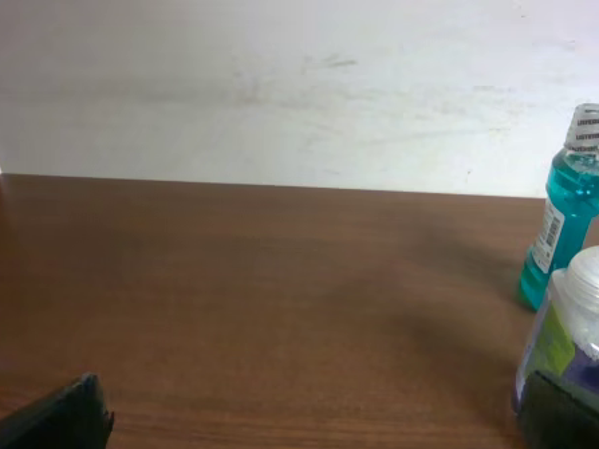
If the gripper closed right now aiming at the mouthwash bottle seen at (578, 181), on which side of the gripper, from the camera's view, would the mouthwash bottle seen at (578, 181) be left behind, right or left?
Right
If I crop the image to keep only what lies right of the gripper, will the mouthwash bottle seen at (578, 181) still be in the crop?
Yes
